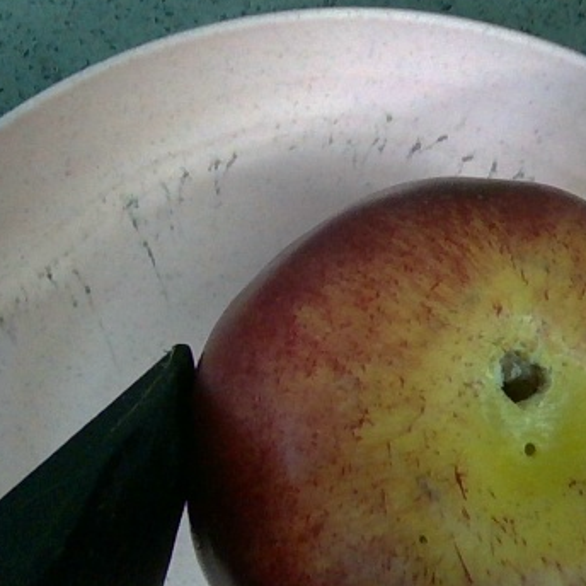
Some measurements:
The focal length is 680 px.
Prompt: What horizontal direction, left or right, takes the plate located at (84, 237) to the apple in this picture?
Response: Right.

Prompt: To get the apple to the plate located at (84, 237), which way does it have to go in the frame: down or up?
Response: Up.

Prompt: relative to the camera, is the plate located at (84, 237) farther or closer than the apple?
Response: Farther.

